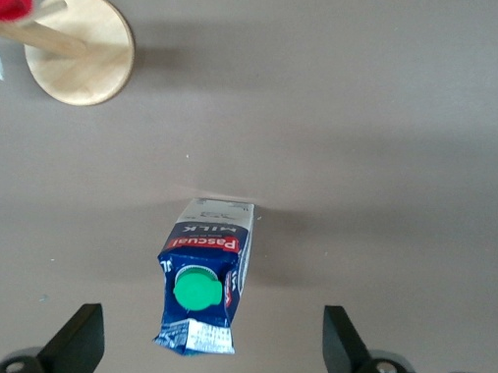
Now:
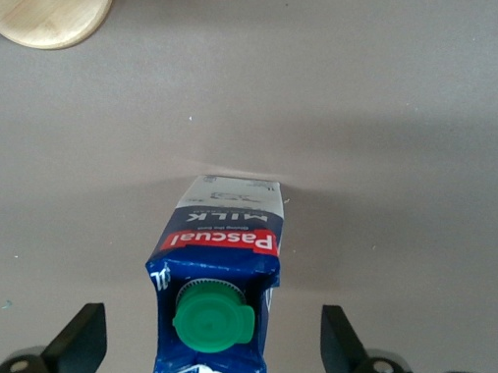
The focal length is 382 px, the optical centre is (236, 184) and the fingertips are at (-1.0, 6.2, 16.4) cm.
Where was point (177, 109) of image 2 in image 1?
[177, 149]
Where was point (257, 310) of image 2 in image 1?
[224, 284]
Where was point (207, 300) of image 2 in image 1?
[194, 278]
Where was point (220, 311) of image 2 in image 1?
[201, 284]
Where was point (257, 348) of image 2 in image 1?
[224, 308]
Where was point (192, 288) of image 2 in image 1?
[185, 271]
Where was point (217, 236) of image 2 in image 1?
[201, 240]
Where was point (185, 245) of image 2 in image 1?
[181, 246]
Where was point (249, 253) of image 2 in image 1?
[220, 251]
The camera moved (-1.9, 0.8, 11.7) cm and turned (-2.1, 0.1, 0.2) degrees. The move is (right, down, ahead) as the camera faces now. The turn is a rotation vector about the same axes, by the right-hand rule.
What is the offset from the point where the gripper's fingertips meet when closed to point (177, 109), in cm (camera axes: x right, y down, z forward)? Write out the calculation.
Match in image 1: (177, 149)
Lens distortion: small
Without the rotation = (177, 149) rotated by (2.1, -0.1, -0.2) degrees = (176, 135)
Disparity in y = 135 - 109 = 26 px
Pixels from centre = 135 - 184 = -49 px
Depth = (focal length · move down - pixels from centre · move ahead) / disparity = (382 · 0.8 - (-49) · 11.7) / 26 = (305.6 - (-573.3)) / 26 = 878.9 / 26 = 33.8 cm
Right of the camera = (x - centre x) · depth / focal length = (177 - 236) · 33.8 / 382 = -5.2 cm
Down from the camera = (y - centre y) · depth / focal length = (109 - 184) · 33.8 / 382 = -6.6 cm
From the fingertips = (right, down, depth) - fingertips = (-5.2, -6.6, 33.8) - (-1.0, 6.2, 16.4) = (-4.2, -12.8, 17.4) cm
Would closing now pinch that exact spot? no
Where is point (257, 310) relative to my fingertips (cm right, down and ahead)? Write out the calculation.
Match in image 1: (224, 284)
Lens distortion: small
Without the rotation = (224, 284) rotated by (2.1, -0.1, -0.2) degrees = (224, 269)
Disparity in y = 269 - 310 = -41 px
Pixels from centre = 269 - 184 = 85 px
Depth = (focal length · move down - pixels from centre · move ahead) / disparity = (382 · 0.8 - 85 · 11.7) / (-41) = (305.6 - 994.5) / (-41) = -688.9 / (-41) = 16.8 cm
Right of the camera = (x - centre x) · depth / focal length = (257 - 236) · 16.8 / 382 = 0.9 cm
Down from the camera = (y - centre y) · depth / focal length = (310 - 184) · 16.8 / 382 = 5.5 cm
From the fingertips = (right, down, depth) - fingertips = (0.9, 5.5, 16.8) - (-1.0, 6.2, 16.4) = (1.9, -0.7, 0.4) cm
Would closing now pinch that exact spot? yes
